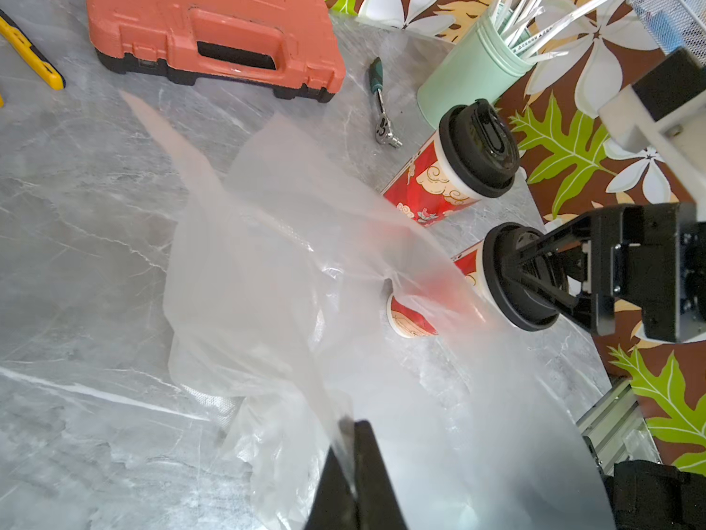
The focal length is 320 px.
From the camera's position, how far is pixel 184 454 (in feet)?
0.863

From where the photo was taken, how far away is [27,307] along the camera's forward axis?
0.241 m

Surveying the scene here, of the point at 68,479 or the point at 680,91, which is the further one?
the point at 68,479

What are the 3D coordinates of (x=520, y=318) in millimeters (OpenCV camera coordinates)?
(132, 39, 250)

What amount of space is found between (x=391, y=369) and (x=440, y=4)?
651 mm

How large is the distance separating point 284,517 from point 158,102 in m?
0.401

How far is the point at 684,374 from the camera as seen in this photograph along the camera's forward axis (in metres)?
0.552

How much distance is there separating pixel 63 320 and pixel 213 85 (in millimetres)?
277

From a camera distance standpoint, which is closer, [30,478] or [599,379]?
[30,478]

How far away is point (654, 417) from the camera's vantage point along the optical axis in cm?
59.6

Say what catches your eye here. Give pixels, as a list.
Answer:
- bag [272, 284]

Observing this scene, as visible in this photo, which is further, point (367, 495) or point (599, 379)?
point (599, 379)

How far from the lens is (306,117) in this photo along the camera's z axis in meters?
0.428

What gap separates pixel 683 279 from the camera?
159mm

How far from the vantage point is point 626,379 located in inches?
24.44

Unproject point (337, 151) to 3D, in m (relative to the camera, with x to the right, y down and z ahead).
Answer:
(-0.021, -0.147, 0.437)

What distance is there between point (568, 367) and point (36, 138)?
752 millimetres

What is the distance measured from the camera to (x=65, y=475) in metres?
0.226
